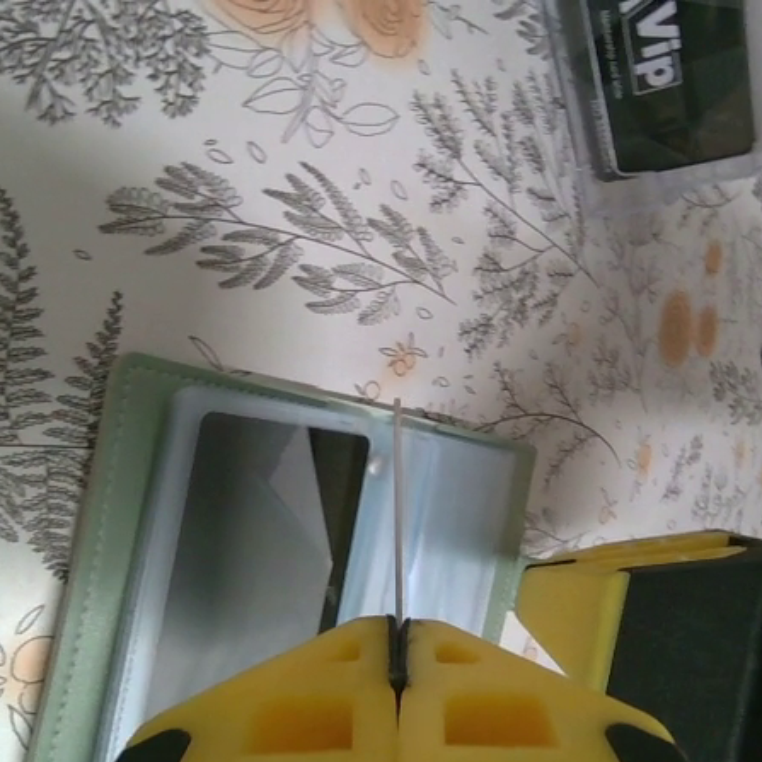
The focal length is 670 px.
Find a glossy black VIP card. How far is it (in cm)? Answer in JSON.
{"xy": [660, 67], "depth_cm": 22.5}
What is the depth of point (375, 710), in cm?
6.6
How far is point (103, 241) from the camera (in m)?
0.136
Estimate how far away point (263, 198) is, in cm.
16.1
